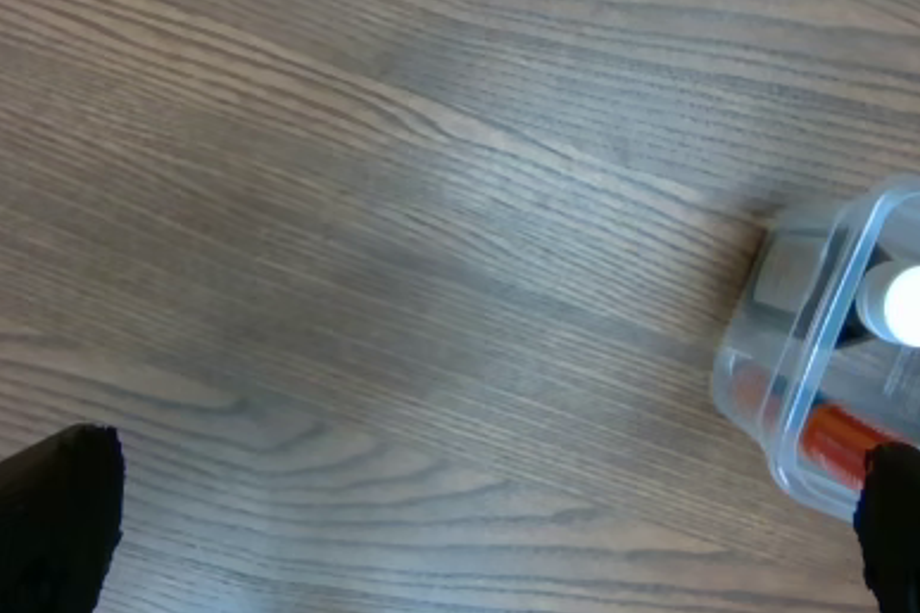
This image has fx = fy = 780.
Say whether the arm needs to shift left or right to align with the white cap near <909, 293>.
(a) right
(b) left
a

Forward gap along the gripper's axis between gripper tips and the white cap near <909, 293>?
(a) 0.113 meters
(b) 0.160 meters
b

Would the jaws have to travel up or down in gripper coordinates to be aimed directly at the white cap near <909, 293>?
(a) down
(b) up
a

